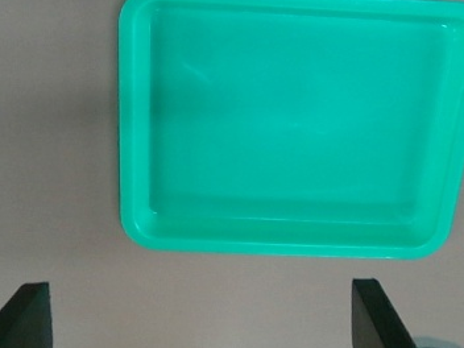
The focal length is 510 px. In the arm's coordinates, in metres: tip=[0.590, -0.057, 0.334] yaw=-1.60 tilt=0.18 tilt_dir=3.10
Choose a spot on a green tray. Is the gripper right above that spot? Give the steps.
Green tray: at (298, 124)
Going straight down, the gripper lands at: (221, 63)
Gap right in the picture ≈ 0.075 m
Gap up in the picture ≈ -0.062 m
Picture right, in the arm's axes = (cos(yaw), sin(yaw)) = (cos(-1.60), sin(-1.60)) = (-0.029, -1.000)
Picture up, in the arm's axes = (-sin(yaw), cos(yaw)) = (1.000, -0.029)
Move = gap right × picture right + gap up × picture up = 0.075 × (-0.029, -1.000) + (-0.062) × (1.000, -0.029) = (-0.064, -0.073) m
New position = tip + move = (0.590, -0.057) + (-0.064, -0.073) = (0.526, -0.130) m
Length of the move = √((-0.064)² + (-0.073)²) = 0.097 m
Lined up (within 0.02 m)? 0.097 ≥ 0.02, so no
